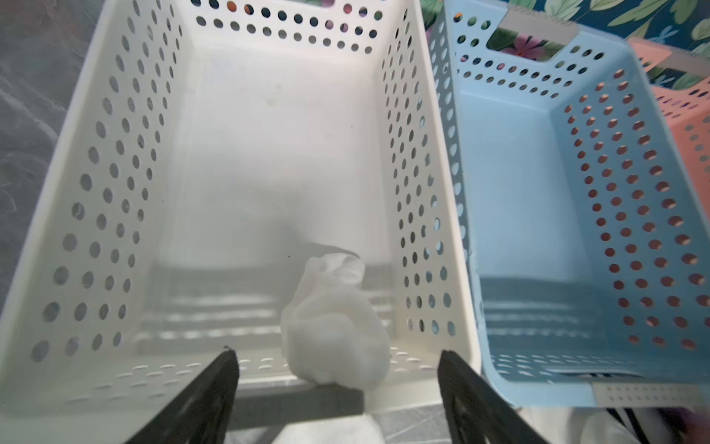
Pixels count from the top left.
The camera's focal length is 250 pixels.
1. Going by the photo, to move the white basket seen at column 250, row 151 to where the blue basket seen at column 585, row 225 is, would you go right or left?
Right.
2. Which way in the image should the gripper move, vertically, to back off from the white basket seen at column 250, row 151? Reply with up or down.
Down.
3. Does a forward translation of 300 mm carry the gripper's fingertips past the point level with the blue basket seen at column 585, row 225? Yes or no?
Yes.
